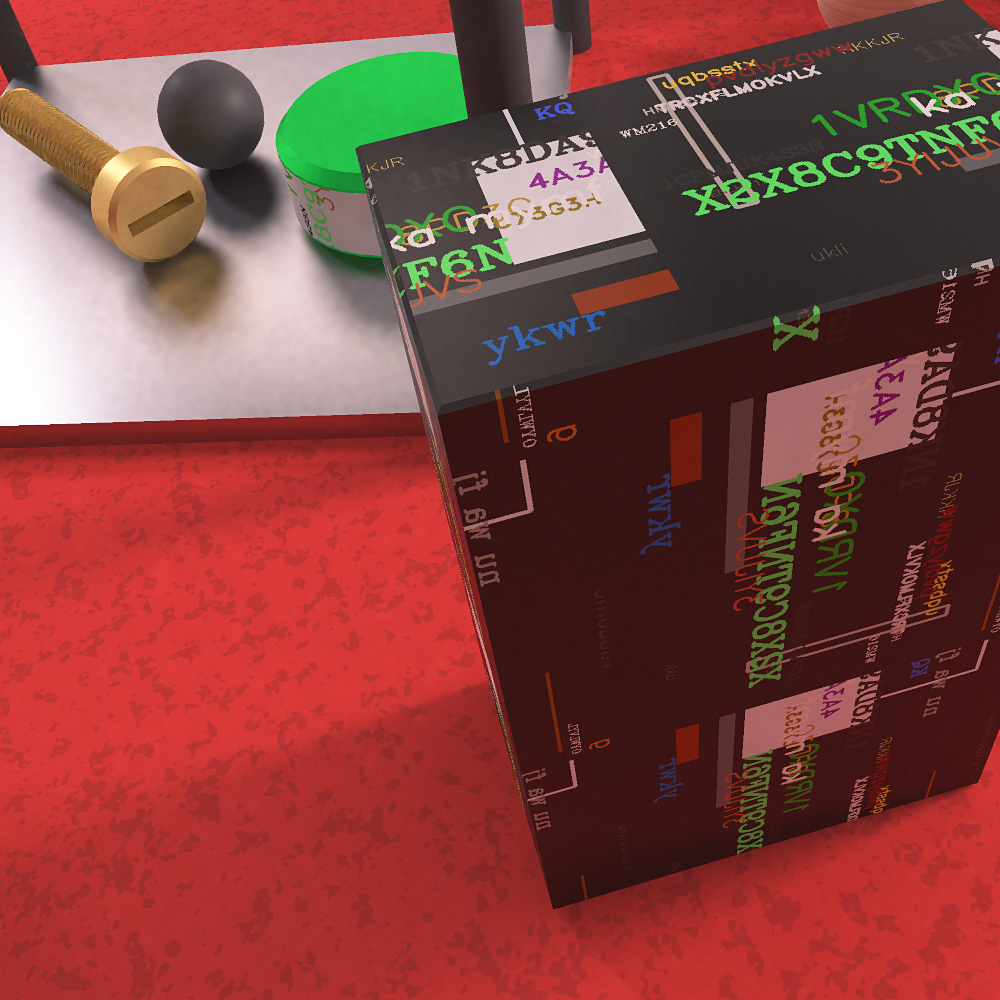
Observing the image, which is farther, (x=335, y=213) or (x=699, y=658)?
(x=335, y=213)

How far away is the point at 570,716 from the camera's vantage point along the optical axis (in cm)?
19.7

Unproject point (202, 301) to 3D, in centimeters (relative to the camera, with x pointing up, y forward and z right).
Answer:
(6.9, 39.9, -10.3)

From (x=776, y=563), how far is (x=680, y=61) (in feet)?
1.19

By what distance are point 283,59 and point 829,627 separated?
405 millimetres

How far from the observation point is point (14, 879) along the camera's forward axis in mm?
277

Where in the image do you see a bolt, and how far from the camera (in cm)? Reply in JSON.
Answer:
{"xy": [127, 185], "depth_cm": 39.0}

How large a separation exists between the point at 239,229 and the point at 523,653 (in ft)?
0.96

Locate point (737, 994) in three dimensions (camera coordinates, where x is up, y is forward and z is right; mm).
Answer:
(-103, 240, 49)

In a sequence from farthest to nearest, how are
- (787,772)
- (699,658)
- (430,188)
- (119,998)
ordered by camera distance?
(119,998)
(787,772)
(699,658)
(430,188)

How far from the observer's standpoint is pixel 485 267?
6.10 inches

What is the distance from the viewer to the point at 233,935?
0.26 meters

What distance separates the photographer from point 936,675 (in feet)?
0.72

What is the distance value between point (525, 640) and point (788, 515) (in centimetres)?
4.4

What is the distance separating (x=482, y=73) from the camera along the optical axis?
25.5cm

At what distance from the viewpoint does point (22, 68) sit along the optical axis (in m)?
0.53

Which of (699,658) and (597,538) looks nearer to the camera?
(597,538)

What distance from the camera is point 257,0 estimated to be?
57.0cm
